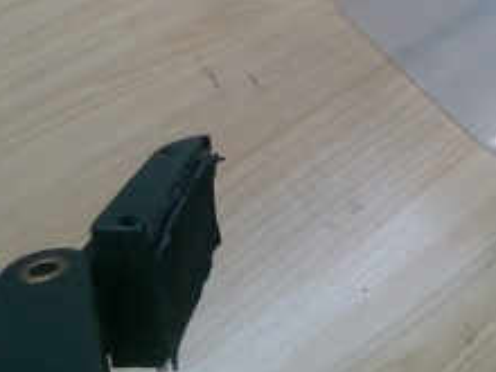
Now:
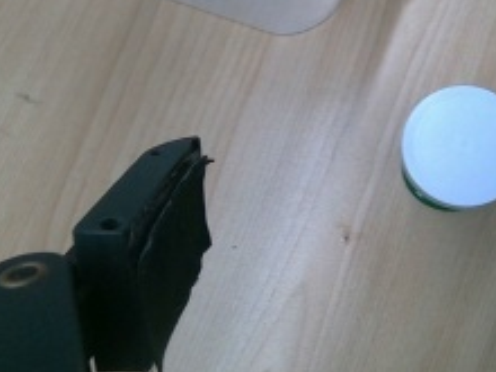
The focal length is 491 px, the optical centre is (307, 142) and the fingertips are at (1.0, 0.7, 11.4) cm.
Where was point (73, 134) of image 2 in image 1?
[276, 125]
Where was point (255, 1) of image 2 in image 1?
[480, 111]
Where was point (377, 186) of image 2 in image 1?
out of view
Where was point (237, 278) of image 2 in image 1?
[351, 318]
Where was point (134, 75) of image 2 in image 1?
[350, 112]
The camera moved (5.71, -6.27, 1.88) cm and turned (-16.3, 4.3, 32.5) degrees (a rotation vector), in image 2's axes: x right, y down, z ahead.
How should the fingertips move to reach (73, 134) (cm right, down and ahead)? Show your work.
In image 1: (276, 125)
Lens distortion: small
Corrected for the turn = (276, 125) rotated by (16.3, -4.3, -32.5) degrees = (194, 18)
Disparity in x = 194 - 73 = 121 px
Pixels from centre = 194 - 307 = -113 px
Depth = (focal length * move right - pixels from centre * move ahead) / disparity = (491 * 5.71 - (-113) * 1.88) / 121 = (2803.61 - (-212.44)) / 121 = 3016.05 / 121 = 24.9 cm
Right of the camera = (x - centre x) * depth / focal length = (73 - 307) * 24.9 / 491 = -11.9 cm
Down from the camera = (y - centre y) * depth / focal length = (134 - 142) * 24.9 / 491 = -0.4 cm
From the fingertips = (right, down, depth) - fingertips = (-11.9, -0.4, 24.9) - (1.0, 0.7, 11.4) = (-12.9, -1.1, 13.5) cm
Is that point where the fingertips would close? no
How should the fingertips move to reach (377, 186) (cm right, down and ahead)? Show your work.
In image 1: out of view, so can't triangulate
Estimated depth ≈ 21.5 cm
Right of the camera = (x - centre x) * depth / focal length = (377 - 307) * 21.5 / 491 = 3.1 cm
Down from the camera = (y - centre y) * depth / focal length = (186 - 142) * 21.5 / 491 = 1.9 cm
From the fingertips = (right, down, depth) - fingertips = (3.1, 1.9, 21.5) - (1.0, 0.7, 11.4) = (2.1, 1.2, 10.1) cm
Is that point where the fingertips would close? no
